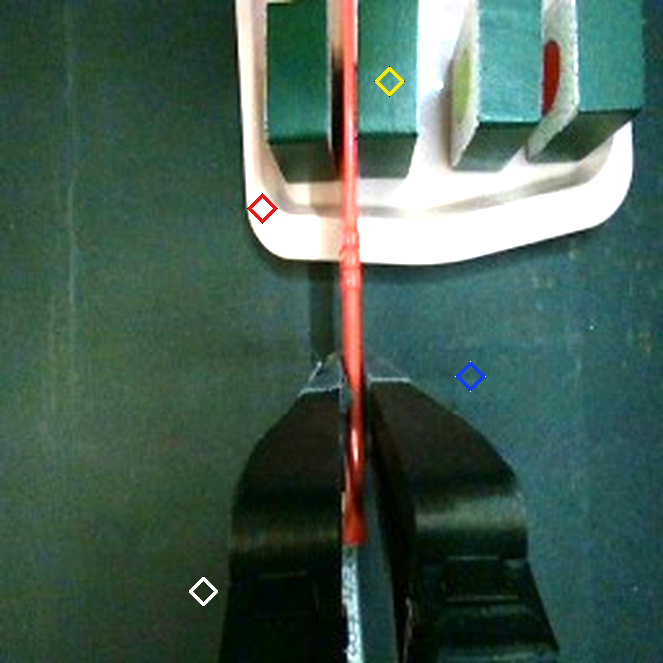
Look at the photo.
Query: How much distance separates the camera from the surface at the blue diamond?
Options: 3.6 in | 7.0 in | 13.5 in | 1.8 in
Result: 7.0 in
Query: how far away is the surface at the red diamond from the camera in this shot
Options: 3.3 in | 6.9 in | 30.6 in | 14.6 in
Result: 6.9 in
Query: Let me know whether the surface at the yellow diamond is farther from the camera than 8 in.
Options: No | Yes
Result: No
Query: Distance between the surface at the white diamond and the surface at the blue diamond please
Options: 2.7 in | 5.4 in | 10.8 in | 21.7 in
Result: 5.4 in
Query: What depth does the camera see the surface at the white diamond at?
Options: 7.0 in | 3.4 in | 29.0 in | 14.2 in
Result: 7.0 in
